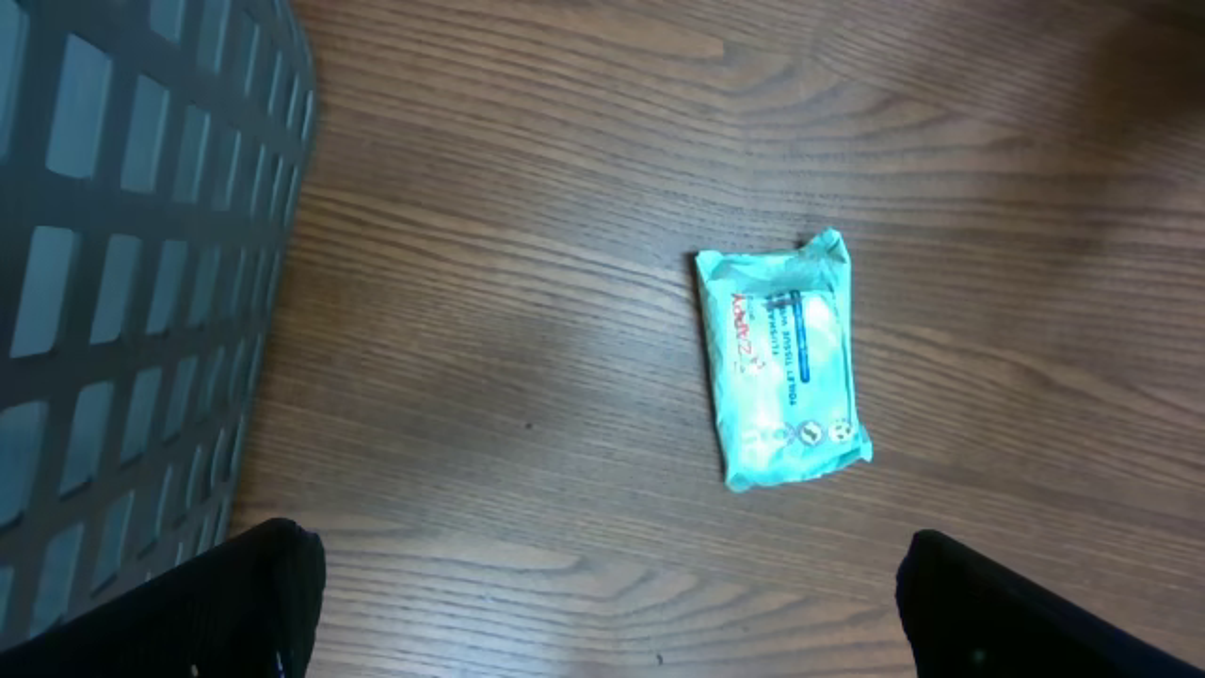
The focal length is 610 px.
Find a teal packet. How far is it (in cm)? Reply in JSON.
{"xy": [776, 294], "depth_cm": 31.0}
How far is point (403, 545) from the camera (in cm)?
32.3
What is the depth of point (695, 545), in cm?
34.1
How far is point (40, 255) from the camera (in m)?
0.115
